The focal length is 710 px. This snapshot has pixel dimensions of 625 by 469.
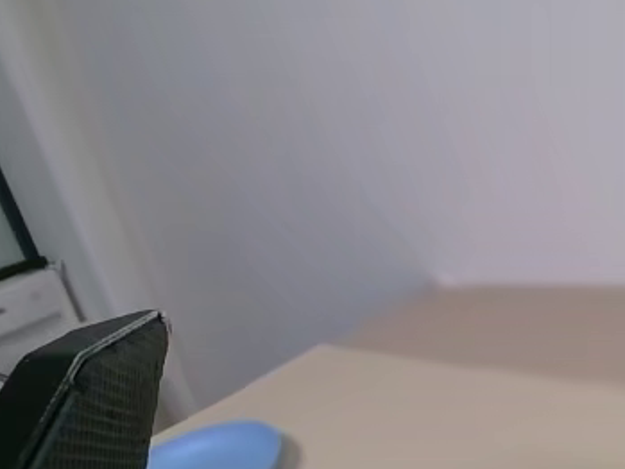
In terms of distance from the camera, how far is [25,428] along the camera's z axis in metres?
0.065

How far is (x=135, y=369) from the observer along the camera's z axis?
87 mm

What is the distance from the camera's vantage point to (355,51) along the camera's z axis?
86.8 cm

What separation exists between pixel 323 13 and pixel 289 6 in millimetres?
61

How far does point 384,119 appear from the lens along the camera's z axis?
2.866 feet

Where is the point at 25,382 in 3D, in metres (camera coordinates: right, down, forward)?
(-0.029, 0.015, 0.071)

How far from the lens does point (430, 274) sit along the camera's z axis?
909mm

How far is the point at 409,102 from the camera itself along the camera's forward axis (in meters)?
0.835

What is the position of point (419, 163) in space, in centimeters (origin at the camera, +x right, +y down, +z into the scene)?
(13.0, -8.5, 85.5)

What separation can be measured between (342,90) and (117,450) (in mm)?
855

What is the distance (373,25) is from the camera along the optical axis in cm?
83.6

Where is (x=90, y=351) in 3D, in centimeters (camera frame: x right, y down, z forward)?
(-2.4, 1.3, 7.7)

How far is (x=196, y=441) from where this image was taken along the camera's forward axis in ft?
2.170

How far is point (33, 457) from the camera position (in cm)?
6.3
